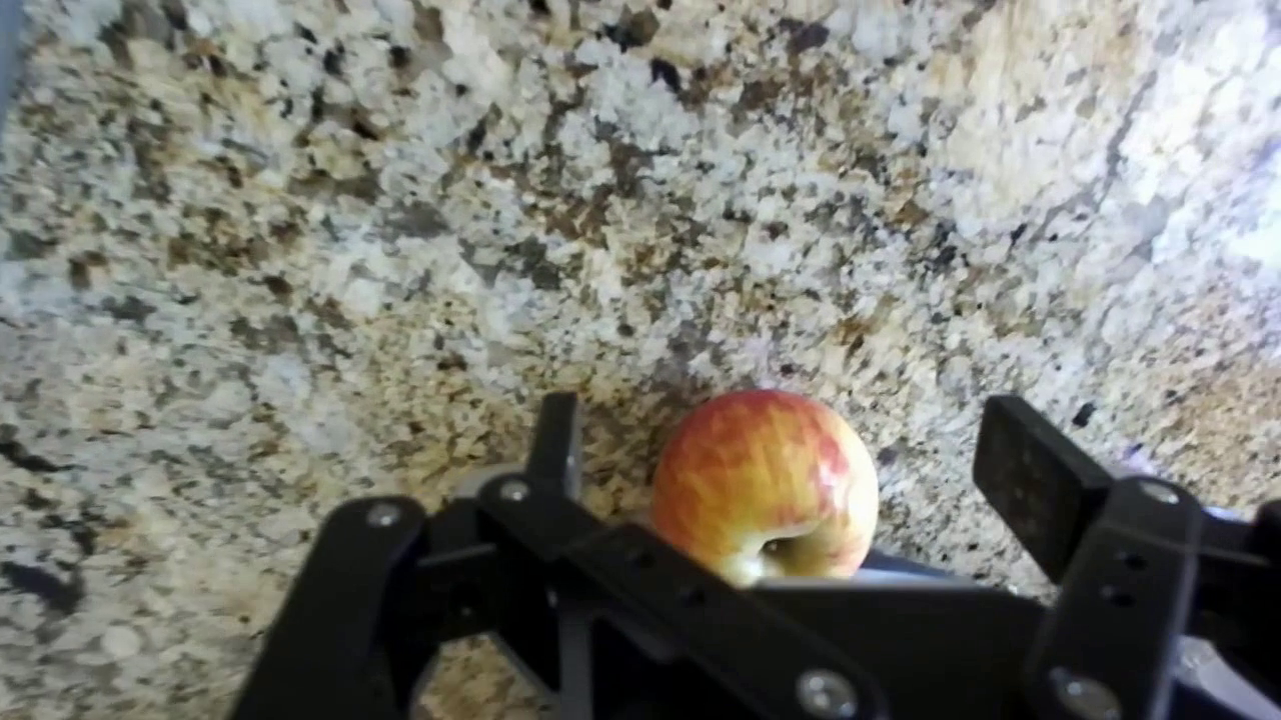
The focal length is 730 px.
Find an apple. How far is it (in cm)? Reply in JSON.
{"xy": [763, 508], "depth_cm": 23.9}
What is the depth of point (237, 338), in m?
0.262
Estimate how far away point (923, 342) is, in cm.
29.9
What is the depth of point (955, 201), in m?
0.272
